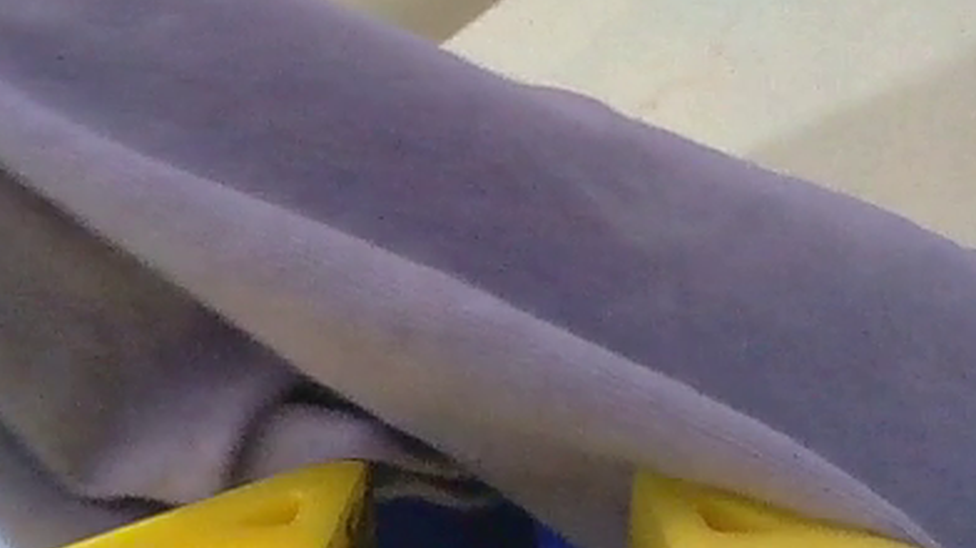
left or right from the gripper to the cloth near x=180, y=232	left
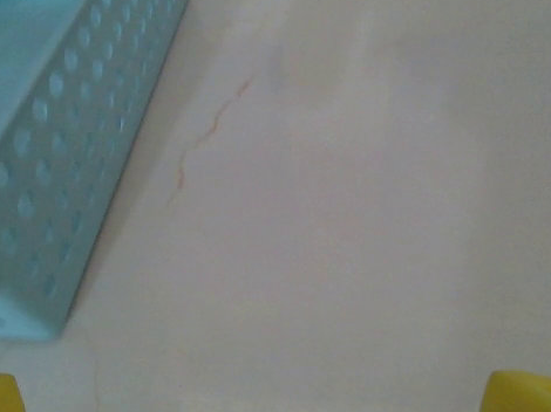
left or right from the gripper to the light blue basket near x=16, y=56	left
